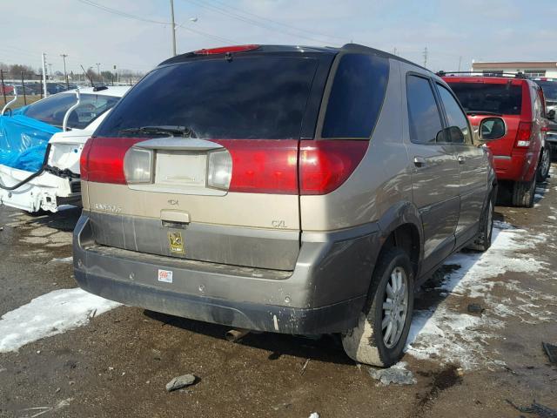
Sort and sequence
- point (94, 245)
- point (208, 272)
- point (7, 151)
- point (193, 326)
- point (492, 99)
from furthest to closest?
point (492, 99) → point (7, 151) → point (193, 326) → point (94, 245) → point (208, 272)

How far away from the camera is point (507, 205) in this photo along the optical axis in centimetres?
874

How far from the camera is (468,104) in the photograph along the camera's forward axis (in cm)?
798

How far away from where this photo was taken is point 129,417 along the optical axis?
2.68 metres

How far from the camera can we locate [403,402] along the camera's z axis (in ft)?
9.33

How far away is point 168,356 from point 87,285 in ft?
2.34

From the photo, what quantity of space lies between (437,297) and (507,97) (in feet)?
15.2

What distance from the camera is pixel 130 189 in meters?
2.87

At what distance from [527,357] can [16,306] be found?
380 centimetres

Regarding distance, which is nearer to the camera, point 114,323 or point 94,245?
point 94,245

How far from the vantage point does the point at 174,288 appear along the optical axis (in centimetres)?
274

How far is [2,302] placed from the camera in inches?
162

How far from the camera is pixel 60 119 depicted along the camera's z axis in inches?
258

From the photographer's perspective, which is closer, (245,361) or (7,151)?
(245,361)

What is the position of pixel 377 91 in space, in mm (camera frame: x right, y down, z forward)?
(586, -699, 3023)

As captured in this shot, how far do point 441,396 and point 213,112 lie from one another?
2.05 meters

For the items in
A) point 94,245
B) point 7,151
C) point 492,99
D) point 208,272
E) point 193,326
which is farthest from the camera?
point 492,99

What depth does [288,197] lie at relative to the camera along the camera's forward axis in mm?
2469

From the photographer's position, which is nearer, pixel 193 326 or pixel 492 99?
pixel 193 326

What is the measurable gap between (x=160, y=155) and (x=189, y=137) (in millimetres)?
193

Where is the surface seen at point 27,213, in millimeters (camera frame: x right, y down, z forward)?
(-3547, 68, 7203)

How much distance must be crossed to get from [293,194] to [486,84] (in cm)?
654

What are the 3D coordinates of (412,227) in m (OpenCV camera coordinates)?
(0.87, 0.12, 3.31)
